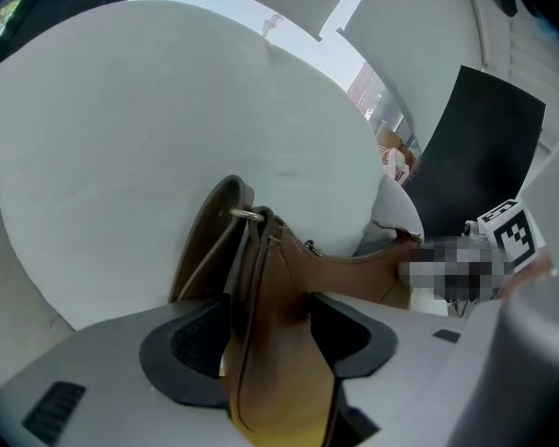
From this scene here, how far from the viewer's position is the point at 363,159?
18.1 cm

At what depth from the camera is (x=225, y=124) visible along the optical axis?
8.2 centimetres

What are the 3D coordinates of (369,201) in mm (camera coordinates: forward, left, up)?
(204, -132, 32)

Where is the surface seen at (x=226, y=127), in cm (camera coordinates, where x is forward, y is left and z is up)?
(8.2, 3.3, 6.1)

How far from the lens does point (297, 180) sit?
13.0 centimetres

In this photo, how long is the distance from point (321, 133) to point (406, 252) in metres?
0.186

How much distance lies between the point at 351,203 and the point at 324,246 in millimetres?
65

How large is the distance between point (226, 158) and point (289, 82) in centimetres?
10.7

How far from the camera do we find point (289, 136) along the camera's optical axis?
4.65 inches

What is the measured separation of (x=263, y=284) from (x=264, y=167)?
82 mm

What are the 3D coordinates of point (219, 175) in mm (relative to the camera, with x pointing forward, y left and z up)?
(99, 42, 34)

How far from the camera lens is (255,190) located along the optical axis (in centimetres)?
10.7

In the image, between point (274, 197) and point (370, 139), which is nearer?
point (274, 197)

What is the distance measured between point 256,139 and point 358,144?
146 mm

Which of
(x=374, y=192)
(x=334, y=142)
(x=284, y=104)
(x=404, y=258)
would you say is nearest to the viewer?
(x=284, y=104)

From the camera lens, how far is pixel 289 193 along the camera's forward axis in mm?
127

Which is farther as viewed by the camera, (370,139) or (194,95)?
(370,139)

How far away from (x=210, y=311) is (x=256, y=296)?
29 millimetres

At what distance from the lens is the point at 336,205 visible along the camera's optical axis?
16.2 cm

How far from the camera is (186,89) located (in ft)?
0.206

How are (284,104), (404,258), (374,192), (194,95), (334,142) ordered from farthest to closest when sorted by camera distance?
1. (374,192)
2. (404,258)
3. (334,142)
4. (284,104)
5. (194,95)

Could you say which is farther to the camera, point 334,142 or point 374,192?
point 374,192

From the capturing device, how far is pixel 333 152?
15.0 centimetres
